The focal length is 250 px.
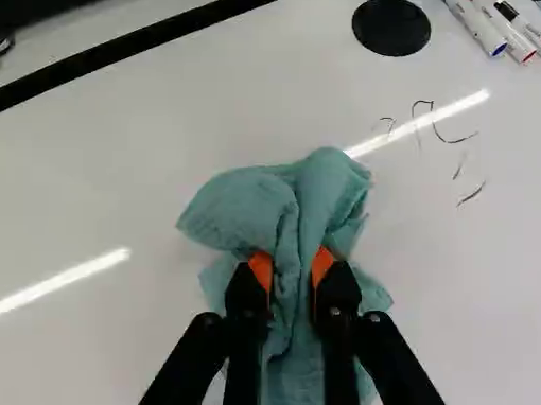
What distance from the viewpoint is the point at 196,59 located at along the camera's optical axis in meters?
0.293

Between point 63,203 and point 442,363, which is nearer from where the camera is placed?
point 442,363

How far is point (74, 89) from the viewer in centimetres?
29.3

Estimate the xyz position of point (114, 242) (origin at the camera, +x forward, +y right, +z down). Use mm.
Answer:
(236, -138, 36)

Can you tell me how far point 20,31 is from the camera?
32.1 cm

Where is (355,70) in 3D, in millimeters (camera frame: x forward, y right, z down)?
(273, 93, -144)

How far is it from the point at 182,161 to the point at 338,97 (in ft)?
0.565

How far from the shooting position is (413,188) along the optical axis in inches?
8.98

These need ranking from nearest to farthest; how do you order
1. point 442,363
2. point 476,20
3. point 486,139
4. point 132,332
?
point 442,363, point 132,332, point 486,139, point 476,20

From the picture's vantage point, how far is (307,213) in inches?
5.17

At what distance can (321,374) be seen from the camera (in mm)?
117

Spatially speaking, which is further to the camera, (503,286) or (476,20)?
(476,20)

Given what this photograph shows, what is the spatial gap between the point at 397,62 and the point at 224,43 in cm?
19.4

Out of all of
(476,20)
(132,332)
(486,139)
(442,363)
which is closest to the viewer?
(442,363)

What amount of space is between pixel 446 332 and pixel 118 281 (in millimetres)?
277

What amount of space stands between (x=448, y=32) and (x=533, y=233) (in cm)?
23.9

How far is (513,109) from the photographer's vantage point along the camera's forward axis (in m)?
0.243

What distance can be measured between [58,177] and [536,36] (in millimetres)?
521

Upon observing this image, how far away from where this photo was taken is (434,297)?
198 millimetres

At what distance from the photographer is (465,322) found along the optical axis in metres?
0.190

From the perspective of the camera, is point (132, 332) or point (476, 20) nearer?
point (132, 332)

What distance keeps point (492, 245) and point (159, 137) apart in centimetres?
33.0

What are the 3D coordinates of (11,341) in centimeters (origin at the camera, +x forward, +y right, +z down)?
(21.6, -21.4, 11.6)
